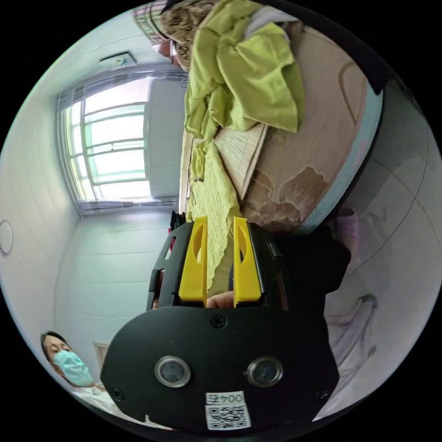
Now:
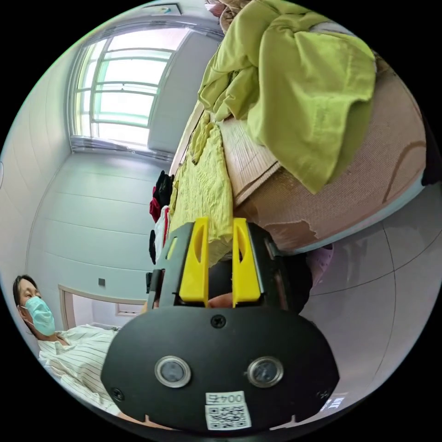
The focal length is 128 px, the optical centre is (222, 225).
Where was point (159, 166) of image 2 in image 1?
[167, 212]
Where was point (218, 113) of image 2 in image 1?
[207, 132]
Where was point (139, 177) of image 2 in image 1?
[151, 227]
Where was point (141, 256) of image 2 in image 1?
hidden
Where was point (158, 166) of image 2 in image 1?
[166, 212]
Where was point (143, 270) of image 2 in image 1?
hidden
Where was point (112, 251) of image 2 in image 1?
[141, 301]
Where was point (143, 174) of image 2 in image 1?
[154, 223]
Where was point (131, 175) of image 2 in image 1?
[144, 226]
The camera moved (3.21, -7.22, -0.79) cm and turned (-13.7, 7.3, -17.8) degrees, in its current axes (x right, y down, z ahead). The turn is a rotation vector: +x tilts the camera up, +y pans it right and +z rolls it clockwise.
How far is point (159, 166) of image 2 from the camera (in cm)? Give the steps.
Same point in image 1: (167, 212)
Lens distortion: too large to triangulate
Depth ≈ 300.5 cm
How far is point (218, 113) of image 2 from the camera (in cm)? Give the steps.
Same point in image 1: (207, 132)
Lens distortion: too large to triangulate
Depth ≈ 30.9 cm
